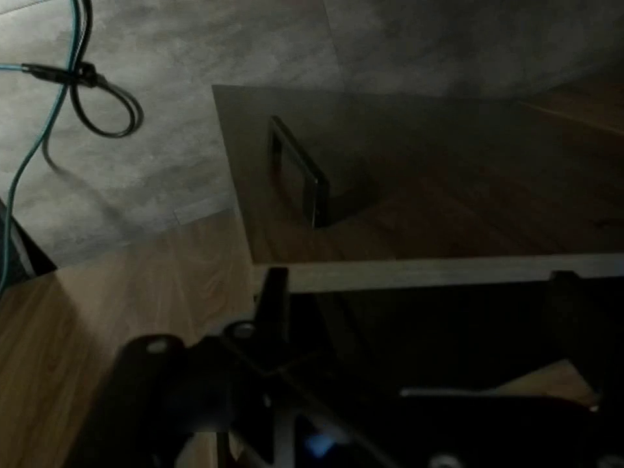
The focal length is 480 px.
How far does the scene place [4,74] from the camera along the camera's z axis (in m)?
0.883

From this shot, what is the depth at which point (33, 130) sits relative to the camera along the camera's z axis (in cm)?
93.2

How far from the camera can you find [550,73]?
1106 mm

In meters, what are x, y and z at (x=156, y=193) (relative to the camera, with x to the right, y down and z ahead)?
(-0.331, -0.087, 1.028)

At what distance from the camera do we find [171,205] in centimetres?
104.6

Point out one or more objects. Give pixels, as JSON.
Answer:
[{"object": "handle", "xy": [299, 151]}]

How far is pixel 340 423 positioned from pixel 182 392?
4.3cm

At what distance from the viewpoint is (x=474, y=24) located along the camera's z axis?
101.7 cm

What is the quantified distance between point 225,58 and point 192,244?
1.216ft

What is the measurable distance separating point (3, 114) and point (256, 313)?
39.10 inches

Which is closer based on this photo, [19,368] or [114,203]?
[19,368]

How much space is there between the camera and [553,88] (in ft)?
3.572

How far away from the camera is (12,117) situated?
0.915 m

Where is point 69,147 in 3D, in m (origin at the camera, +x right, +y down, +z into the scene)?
(-0.476, -0.171, 0.957)

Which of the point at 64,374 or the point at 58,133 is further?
the point at 58,133

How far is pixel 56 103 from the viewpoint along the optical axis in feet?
2.999

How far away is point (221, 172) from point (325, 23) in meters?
0.374
